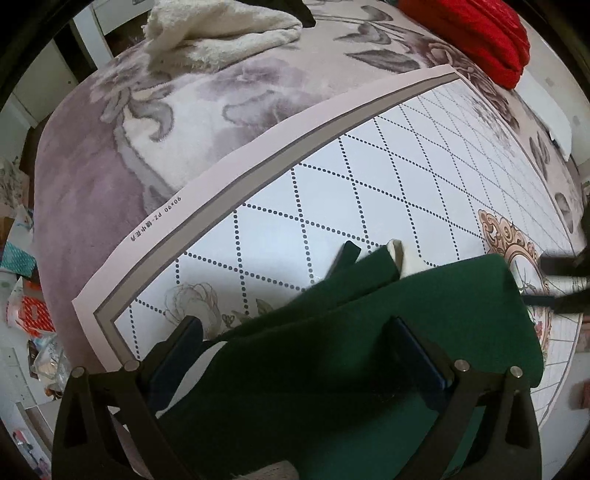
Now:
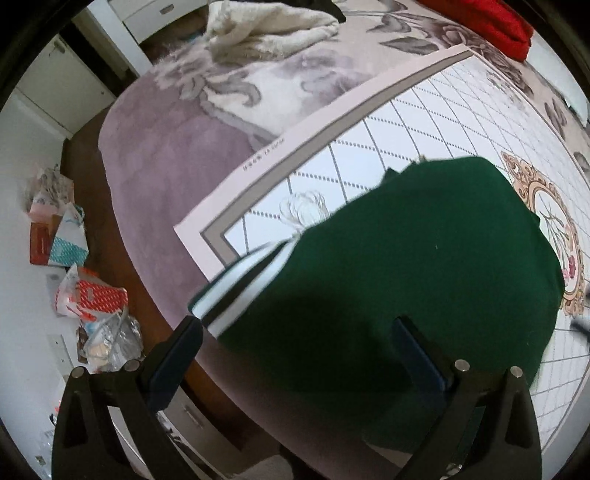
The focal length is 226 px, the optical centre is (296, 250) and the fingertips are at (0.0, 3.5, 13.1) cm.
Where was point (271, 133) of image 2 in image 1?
[170, 186]
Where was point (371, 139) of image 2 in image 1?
[296, 201]
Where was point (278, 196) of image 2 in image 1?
[164, 286]
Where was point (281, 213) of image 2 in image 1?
[166, 308]
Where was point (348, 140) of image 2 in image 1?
[262, 204]
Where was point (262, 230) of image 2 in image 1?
[148, 325]
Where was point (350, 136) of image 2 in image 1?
[267, 196]
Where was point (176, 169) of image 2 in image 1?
[76, 223]
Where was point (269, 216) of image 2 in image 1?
[154, 310]
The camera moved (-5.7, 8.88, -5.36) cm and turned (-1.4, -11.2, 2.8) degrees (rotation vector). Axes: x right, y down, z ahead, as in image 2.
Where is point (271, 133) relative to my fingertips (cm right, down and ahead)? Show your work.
Same point in image 1: (170, 186)
Lens distortion: too large to triangulate
Depth by eye ≈ 26.1 cm
Right of the camera ≈ -3.1 cm
Down from the camera ≈ -15.0 cm
From the fingertips = (right, down, depth) - fingertips = (-3.1, -15.0, 26.1) - (0.0, 3.5, 13.1) = (-3.1, -18.5, 13.0) cm
Between the fingers? no
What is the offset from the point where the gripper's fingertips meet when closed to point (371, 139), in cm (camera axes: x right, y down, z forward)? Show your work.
Same point in image 1: (296, 201)
Lens distortion: too large to triangulate
Depth by eye ≈ 24.3 cm
Right of the camera ≈ 9.3 cm
Down from the camera ≈ -13.6 cm
From the fingertips = (right, down, depth) - fingertips = (9.3, -13.6, 24.3) - (0.0, 3.5, 13.1) = (9.3, -17.1, 11.2) cm
Between the fingers? no
